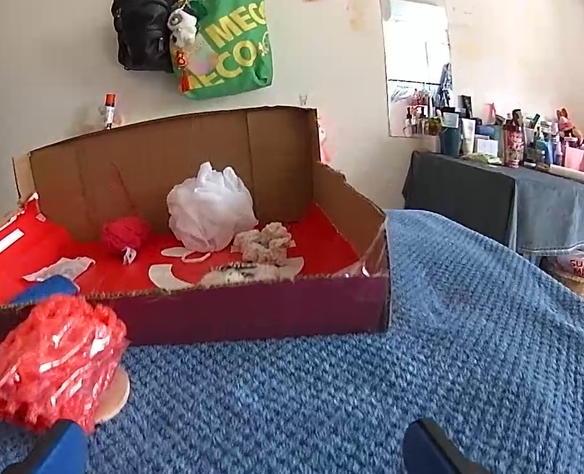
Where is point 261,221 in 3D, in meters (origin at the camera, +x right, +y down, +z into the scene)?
(-0.036, -0.019, 0.457)

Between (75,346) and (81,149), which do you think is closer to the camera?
(75,346)

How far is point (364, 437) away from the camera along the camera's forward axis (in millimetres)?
142

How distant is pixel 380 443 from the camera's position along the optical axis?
13.8cm

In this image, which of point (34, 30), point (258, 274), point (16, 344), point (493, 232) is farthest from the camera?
point (34, 30)

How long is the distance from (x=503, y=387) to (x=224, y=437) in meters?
0.139

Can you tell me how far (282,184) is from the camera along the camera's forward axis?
448 mm

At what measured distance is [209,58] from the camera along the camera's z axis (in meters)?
1.166

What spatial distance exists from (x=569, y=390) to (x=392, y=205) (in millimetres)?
1428

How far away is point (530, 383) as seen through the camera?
6.38 inches

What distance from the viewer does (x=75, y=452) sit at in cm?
8.3

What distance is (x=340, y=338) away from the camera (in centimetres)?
21.9

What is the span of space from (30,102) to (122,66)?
0.420 metres

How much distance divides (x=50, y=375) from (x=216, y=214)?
0.268 meters

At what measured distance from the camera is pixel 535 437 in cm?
12.8

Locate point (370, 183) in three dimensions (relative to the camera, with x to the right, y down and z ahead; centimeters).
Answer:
(31.1, -22.0, 150.6)

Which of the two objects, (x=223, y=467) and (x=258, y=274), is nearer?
(x=223, y=467)

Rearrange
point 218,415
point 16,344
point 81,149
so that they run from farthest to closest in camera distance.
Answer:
1. point 81,149
2. point 218,415
3. point 16,344

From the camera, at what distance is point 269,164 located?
1.444ft

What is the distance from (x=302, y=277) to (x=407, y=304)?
0.100m

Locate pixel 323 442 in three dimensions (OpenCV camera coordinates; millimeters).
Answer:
(15, 83, 140)

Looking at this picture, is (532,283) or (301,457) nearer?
(301,457)

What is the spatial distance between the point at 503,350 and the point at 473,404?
56 mm
